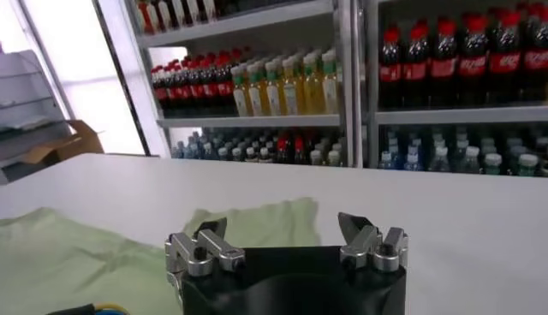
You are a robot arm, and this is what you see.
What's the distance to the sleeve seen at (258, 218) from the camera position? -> Roughly 36.6 centimetres
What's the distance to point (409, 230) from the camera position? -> Roughly 30.5 centimetres
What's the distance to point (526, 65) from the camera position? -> Roughly 71.3 centimetres
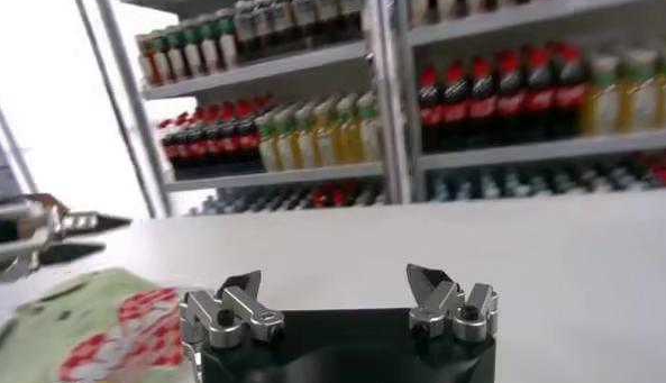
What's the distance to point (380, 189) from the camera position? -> Roughly 134.6 centimetres
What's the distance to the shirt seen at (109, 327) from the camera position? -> Roughly 41.3 centimetres
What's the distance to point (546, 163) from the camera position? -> Roughly 121.3 centimetres
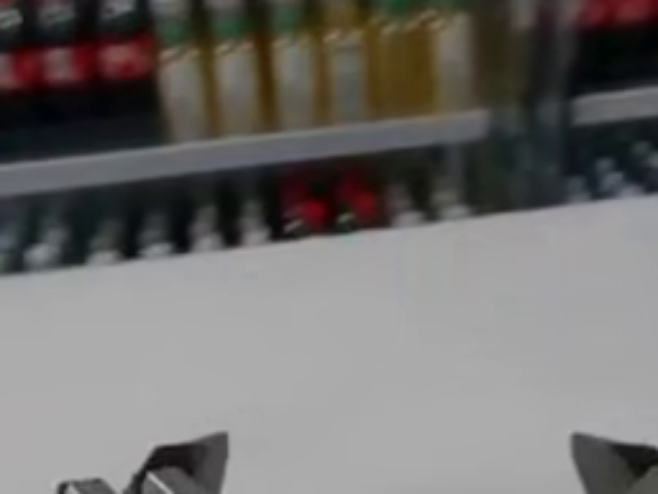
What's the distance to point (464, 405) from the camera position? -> Roughly 44.0 centimetres
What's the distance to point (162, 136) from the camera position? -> Roughly 112.4 centimetres
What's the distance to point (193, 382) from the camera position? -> Roughly 48.3 centimetres
